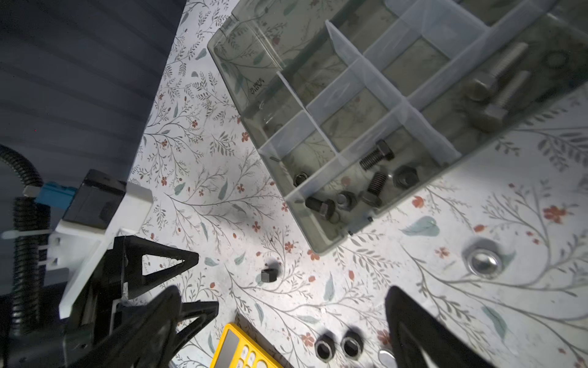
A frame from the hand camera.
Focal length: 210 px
Q1. Which way is the black screw at <380, 154> from the gripper, left or right?
A1. right

Q2. How big is the gap between the gripper tips and the yellow calculator, in centimeters? Leave out the unit.
A2. 25.1

Q3. Looking through the gripper camera, what's the vertical distance between the gripper's aim line and the black screw at <380, 154>, in centimeters?
A3. up 1.0

